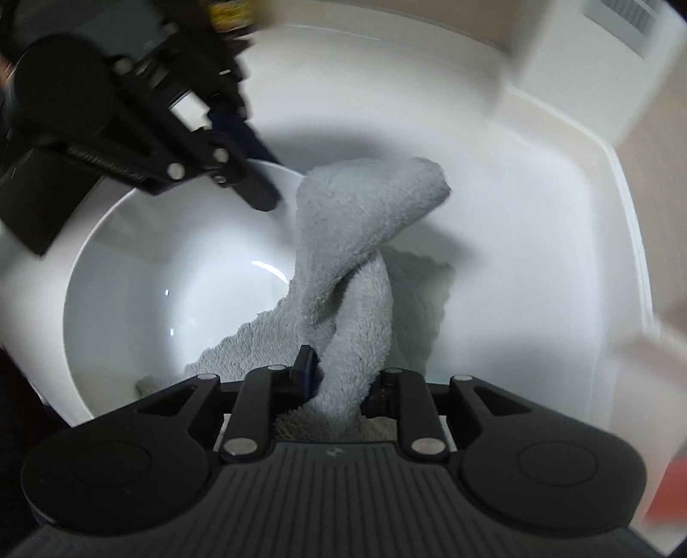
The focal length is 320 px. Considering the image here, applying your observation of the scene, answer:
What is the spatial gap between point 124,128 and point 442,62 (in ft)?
1.385

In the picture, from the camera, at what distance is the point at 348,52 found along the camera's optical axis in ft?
1.124

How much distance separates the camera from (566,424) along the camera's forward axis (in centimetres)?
5.1

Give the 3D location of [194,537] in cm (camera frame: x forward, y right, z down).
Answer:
(3.1, -2.0, 3.7)

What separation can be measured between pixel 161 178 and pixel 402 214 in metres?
0.102

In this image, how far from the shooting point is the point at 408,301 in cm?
19.7

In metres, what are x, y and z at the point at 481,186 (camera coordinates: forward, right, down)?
(0.248, 0.127, -0.081)

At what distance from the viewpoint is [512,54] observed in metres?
0.249

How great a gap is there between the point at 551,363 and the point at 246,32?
561 mm

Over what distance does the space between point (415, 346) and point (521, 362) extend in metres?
0.077

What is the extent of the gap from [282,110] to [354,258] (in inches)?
8.77

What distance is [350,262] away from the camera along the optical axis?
12.5 centimetres

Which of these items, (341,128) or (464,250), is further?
(341,128)

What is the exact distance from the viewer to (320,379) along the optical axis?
10.9 cm

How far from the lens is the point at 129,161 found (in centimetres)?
10.1

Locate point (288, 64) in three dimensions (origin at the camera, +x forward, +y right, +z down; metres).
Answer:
(0.320, -0.055, -0.260)

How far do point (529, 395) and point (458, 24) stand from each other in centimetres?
44.7

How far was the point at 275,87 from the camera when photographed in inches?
11.55

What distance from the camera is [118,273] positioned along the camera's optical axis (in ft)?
0.535

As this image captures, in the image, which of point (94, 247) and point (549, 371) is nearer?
point (94, 247)

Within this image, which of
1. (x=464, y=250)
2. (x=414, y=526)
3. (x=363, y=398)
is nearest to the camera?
(x=414, y=526)

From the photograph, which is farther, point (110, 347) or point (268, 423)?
point (110, 347)

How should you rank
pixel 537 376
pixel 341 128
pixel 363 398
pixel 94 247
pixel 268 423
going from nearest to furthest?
pixel 268 423, pixel 363 398, pixel 94 247, pixel 537 376, pixel 341 128
